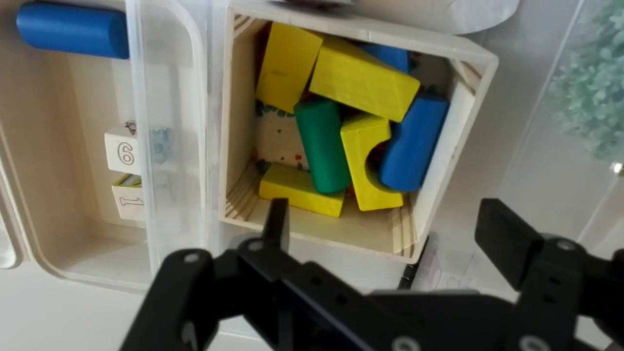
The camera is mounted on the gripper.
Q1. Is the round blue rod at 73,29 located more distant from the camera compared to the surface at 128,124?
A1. no

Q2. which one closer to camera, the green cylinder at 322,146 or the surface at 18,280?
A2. green cylinder at 322,146

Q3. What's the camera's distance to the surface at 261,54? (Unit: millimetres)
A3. 231

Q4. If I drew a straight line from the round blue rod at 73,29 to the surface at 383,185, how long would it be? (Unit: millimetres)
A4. 220

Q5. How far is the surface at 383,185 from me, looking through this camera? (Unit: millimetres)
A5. 241

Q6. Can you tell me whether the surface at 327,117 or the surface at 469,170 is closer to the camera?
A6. surface at 327,117

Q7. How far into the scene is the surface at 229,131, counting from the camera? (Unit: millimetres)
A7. 200

